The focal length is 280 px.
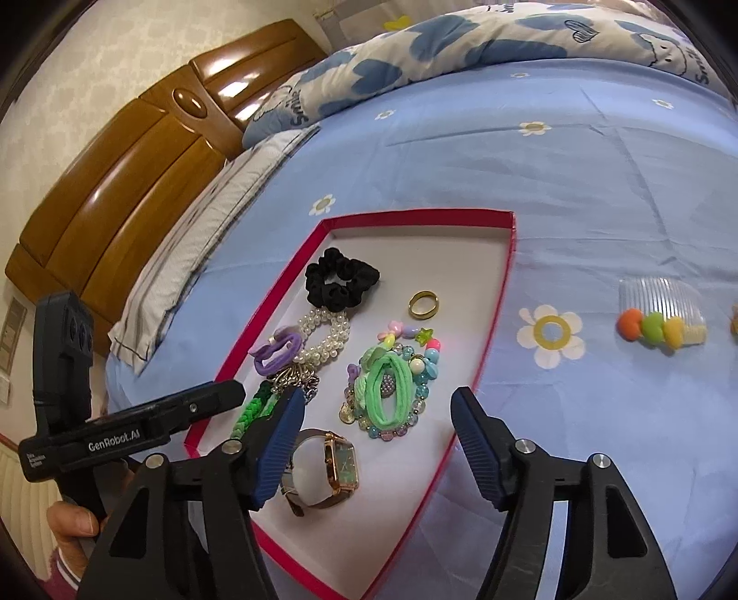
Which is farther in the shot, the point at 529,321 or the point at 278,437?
the point at 529,321

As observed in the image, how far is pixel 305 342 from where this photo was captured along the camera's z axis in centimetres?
24.8

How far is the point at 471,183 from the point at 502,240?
96 mm

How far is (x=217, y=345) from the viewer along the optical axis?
0.313m

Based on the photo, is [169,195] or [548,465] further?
[169,195]

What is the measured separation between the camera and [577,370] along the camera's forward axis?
135 millimetres

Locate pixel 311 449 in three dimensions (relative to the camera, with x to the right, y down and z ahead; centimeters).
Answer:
(-4.5, 9.3, 18.2)

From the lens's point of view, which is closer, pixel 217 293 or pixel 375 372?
pixel 375 372

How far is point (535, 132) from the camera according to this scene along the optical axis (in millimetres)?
263

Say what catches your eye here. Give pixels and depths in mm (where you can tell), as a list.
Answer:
- black fabric scrunchie [340, 279]
- rose-gold square-faced wristwatch [342, 469]: 149 mm

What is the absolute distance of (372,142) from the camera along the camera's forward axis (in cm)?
43.3

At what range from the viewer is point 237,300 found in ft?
1.141

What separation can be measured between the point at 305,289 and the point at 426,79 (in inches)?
27.43

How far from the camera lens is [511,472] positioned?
6.7 cm

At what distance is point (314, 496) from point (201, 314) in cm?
34.7

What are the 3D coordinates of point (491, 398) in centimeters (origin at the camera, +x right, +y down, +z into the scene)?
(6.8, 4.7, 15.3)

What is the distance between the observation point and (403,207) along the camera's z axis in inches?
11.56

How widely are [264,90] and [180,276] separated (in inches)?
39.76
